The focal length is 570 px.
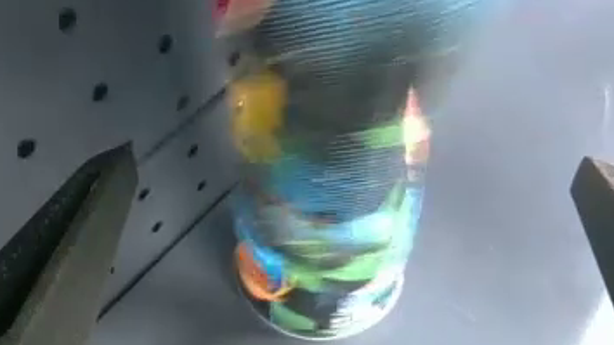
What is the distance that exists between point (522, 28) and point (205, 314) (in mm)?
251

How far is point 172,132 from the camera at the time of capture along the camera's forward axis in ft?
0.611

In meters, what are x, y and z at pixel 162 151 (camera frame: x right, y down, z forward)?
(-0.046, -0.007, 0.187)

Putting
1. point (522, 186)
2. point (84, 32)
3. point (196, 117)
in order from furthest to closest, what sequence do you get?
point (522, 186) → point (196, 117) → point (84, 32)

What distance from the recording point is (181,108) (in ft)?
0.605

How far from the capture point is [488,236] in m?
0.247

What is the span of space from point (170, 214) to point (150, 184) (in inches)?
0.89

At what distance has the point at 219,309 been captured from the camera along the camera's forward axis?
215mm

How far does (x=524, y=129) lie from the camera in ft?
0.950

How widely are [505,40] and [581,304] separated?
6.54 inches

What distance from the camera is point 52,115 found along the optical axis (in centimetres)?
14.3

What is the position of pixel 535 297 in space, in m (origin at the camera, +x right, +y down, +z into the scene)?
(0.093, 0.051, 0.230)

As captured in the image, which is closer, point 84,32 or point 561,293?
point 84,32

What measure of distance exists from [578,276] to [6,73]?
22.1 centimetres

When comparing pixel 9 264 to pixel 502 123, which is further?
pixel 502 123

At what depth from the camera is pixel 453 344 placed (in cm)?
21.6

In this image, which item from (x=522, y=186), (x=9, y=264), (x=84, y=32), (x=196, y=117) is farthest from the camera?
(x=522, y=186)

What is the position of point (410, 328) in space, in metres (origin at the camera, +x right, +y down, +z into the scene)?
(0.040, 0.060, 0.218)

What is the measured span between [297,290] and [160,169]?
0.199 ft

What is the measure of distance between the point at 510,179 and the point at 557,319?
0.231 ft

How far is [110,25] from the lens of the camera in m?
0.143

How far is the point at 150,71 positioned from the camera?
0.537 ft

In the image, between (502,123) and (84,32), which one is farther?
(502,123)
